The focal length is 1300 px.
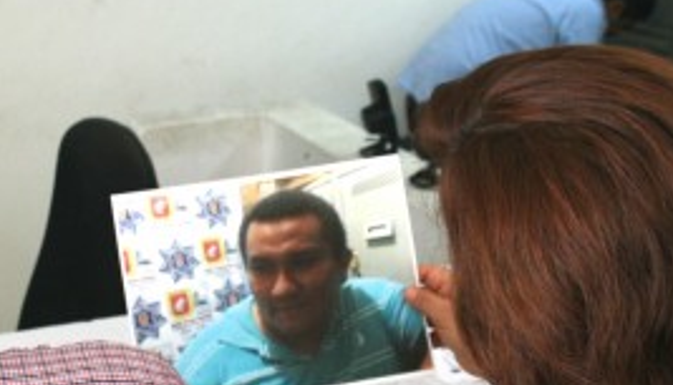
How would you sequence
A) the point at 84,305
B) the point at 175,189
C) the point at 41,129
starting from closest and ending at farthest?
the point at 175,189 → the point at 84,305 → the point at 41,129

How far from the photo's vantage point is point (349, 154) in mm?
3090

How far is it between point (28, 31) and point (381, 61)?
1045 mm

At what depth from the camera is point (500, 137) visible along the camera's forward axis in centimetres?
89

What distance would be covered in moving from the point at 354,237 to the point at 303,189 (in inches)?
3.0

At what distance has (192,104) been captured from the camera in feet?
11.5

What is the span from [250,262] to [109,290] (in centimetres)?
51

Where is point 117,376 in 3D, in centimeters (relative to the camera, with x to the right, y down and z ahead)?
(-14, 12, 82)

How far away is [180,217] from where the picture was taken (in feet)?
4.57

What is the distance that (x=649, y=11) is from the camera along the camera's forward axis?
3924mm

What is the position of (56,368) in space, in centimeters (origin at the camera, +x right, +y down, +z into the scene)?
(-18, 11, 81)

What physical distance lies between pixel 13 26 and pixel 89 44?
20cm

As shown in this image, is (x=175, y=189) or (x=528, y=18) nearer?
(x=175, y=189)

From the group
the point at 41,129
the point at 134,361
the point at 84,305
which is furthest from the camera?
the point at 41,129

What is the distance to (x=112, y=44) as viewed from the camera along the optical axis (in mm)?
3358

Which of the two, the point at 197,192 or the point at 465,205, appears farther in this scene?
the point at 197,192

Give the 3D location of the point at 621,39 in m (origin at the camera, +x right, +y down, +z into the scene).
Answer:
(0.87, -0.47, 4.10)

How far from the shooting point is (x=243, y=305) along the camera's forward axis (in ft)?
4.63

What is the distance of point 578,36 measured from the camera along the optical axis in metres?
3.65

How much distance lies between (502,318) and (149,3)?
264 centimetres

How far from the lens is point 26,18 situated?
324 cm

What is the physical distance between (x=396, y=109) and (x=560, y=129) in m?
2.96

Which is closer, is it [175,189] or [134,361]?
[134,361]
